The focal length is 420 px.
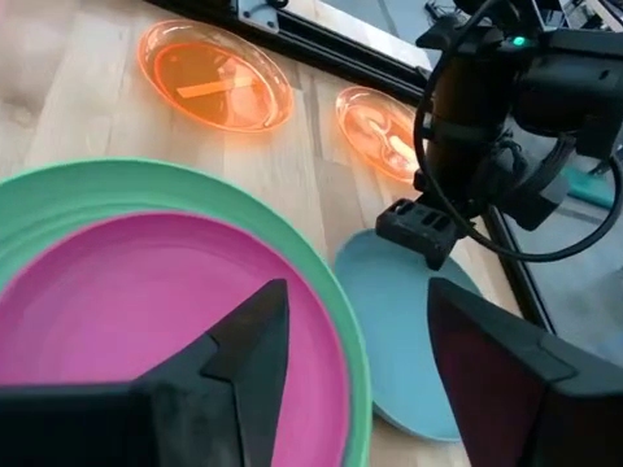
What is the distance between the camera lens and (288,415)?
0.236 meters

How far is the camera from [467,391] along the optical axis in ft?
0.269

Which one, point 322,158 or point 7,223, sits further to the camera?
point 322,158

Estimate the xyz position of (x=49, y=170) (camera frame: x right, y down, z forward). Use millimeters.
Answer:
(-149, -36, 239)

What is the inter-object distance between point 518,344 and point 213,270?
0.726 feet

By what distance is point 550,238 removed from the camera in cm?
268.5

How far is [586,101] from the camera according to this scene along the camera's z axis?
255 millimetres

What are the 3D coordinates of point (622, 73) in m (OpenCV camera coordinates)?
(0.184, -0.095, 0.245)

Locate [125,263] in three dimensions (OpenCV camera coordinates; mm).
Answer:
(-108, 18, 245)

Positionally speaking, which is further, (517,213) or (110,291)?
(517,213)

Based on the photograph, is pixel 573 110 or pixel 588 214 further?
pixel 588 214

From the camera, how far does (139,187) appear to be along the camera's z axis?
0.268m

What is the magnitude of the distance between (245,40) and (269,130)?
14.5 cm

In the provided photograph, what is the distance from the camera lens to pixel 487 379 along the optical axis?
74 millimetres

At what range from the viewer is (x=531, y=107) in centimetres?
27.8

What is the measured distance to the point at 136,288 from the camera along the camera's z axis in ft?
0.807

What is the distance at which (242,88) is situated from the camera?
442 millimetres

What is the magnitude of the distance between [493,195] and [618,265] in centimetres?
317.6

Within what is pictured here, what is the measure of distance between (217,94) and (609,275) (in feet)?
10.054

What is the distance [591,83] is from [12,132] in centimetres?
38.3

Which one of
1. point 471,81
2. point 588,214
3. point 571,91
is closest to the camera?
point 571,91

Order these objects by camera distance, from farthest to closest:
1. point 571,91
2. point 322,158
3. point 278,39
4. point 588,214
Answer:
1. point 588,214
2. point 278,39
3. point 322,158
4. point 571,91

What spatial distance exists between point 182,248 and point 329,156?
230mm
